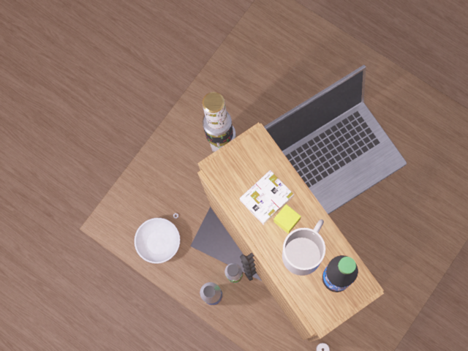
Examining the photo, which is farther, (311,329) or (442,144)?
(442,144)

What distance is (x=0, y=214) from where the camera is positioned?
2831 mm

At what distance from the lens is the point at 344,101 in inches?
79.37

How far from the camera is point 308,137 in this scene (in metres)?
2.076

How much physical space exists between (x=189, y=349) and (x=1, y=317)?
0.704m

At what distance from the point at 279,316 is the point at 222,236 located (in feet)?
0.863

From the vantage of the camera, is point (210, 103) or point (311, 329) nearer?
point (311, 329)

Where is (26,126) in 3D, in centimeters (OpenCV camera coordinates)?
(-81.0, -19.0, 290.9)

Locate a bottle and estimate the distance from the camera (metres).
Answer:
(211, 293), 1.874 metres

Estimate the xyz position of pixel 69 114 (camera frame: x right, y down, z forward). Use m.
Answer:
(-0.645, -0.239, 2.913)

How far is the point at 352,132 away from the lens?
2072 mm

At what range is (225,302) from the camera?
1991 millimetres

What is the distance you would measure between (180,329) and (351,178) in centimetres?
99.9

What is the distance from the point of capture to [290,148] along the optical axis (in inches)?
81.52

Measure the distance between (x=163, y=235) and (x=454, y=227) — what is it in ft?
2.588

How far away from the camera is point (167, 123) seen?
6.946 ft

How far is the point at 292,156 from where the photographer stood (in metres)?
2.064

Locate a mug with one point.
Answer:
[303, 250]
